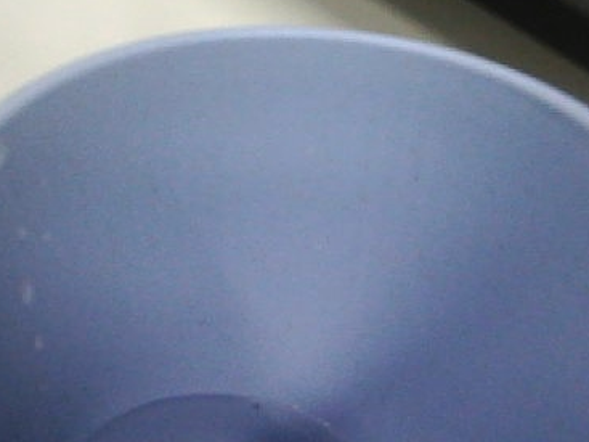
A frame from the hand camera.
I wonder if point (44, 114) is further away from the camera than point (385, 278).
No
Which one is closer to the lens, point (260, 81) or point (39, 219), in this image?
point (39, 219)
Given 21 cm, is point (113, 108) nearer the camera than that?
Yes
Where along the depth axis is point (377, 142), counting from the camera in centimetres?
13.3
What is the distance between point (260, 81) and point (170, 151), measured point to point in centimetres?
2.1
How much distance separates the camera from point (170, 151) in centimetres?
12.1
